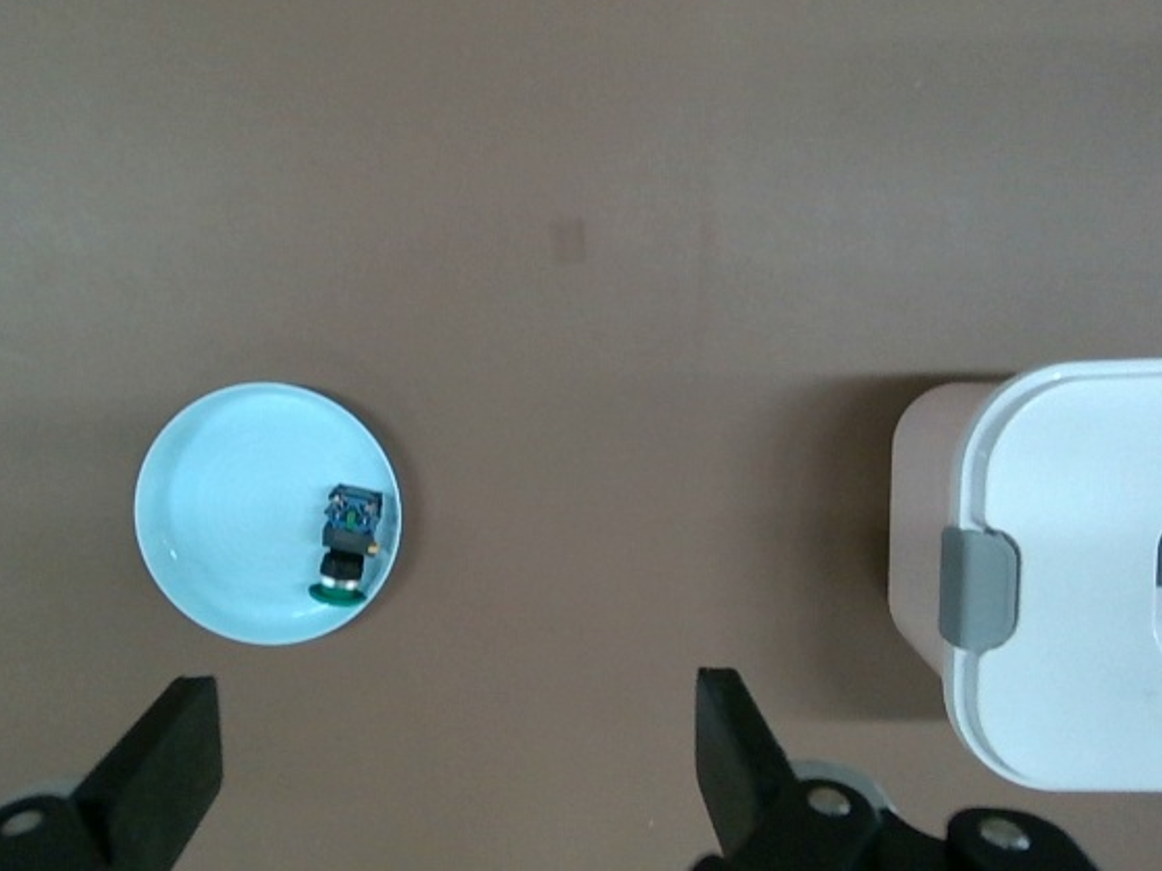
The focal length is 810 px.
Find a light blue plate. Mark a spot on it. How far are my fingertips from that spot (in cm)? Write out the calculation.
Where the fingertips would meet: at (463, 685), depth ≈ 16.4 cm
Light blue plate: at (210, 510), depth ≈ 57.4 cm
Forward = object depth - fingertip depth = 57.4 - 16.4 = 41.0 cm
Right of the fingertips ≈ -20.6 cm
Down from the fingertips ≈ 3.0 cm
Total distance = √(forward² + right² + down²) = √(41.0² + (-20.6)² + 3.0²) = 46.0 cm
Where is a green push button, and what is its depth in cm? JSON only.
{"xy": [346, 543], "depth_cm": 54.5}
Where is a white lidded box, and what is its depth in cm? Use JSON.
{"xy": [1069, 497], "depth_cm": 41.6}
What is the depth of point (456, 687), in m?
0.588
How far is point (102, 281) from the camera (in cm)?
56.2
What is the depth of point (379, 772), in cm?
59.4
